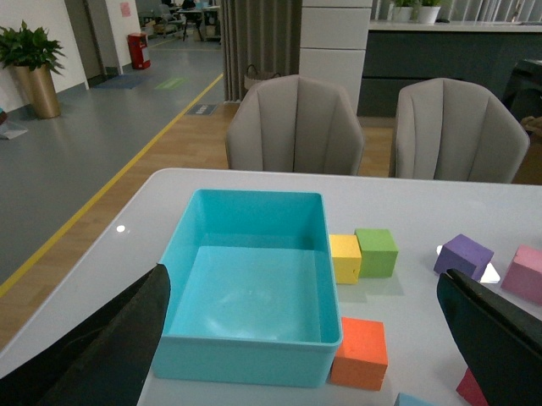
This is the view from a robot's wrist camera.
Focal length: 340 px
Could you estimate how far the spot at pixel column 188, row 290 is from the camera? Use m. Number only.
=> 0.558
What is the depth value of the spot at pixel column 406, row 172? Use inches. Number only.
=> 41.9
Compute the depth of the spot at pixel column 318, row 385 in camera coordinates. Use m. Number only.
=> 0.416
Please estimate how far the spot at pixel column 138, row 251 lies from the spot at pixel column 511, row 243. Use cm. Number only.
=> 73.9
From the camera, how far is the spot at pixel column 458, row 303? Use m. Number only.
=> 0.091
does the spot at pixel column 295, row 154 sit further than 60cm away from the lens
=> Yes
